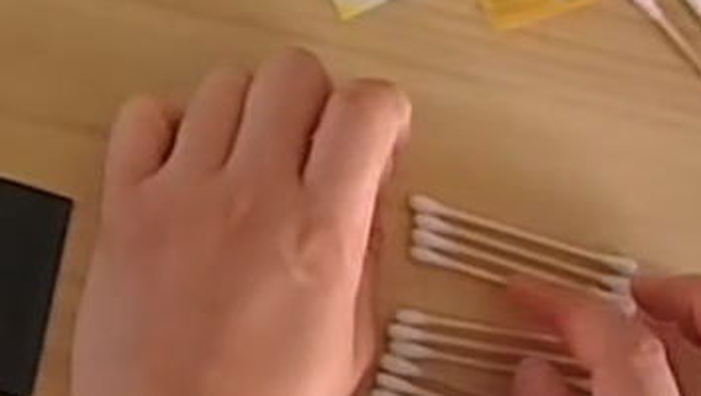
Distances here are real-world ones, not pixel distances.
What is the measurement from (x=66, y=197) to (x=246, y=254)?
73 millimetres

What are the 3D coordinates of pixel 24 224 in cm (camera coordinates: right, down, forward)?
(-10.0, 0.8, 40.3)

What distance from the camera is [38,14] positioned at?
0.404 metres

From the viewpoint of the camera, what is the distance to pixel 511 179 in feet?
1.358

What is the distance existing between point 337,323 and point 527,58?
109mm

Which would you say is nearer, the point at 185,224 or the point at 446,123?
the point at 185,224

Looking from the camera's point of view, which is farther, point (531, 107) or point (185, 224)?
point (531, 107)

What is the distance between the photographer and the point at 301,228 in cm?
36.1

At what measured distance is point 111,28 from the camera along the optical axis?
0.408 m

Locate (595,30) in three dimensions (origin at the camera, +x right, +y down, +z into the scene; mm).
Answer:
(77, -53, 416)

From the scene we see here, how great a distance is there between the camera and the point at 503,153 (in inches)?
16.31

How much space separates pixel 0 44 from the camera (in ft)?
1.320

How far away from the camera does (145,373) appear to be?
14.64 inches

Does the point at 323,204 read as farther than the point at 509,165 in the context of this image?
No

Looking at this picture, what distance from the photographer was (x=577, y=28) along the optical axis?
16.37 inches

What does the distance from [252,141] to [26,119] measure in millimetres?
81

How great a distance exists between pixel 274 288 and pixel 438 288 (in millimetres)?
65

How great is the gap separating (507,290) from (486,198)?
0.096ft

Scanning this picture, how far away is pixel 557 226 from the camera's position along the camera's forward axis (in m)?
0.414

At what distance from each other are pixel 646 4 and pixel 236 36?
12.9 centimetres

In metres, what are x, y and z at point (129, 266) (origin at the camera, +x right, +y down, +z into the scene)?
(-0.063, 0.020, 0.376)
